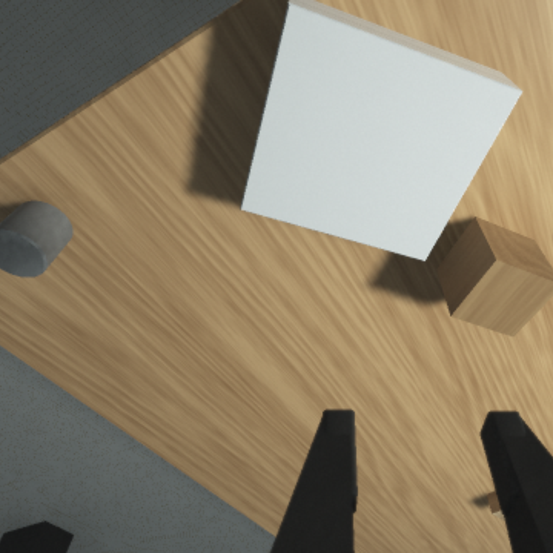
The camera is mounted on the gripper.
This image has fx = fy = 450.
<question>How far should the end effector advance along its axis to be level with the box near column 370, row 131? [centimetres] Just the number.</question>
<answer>14.9</answer>
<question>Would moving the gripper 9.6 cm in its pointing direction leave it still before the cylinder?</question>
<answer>Yes.</answer>
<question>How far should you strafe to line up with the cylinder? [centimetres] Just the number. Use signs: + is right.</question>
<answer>-20.2</answer>
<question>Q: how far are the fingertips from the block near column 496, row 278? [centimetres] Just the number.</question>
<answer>16.6</answer>
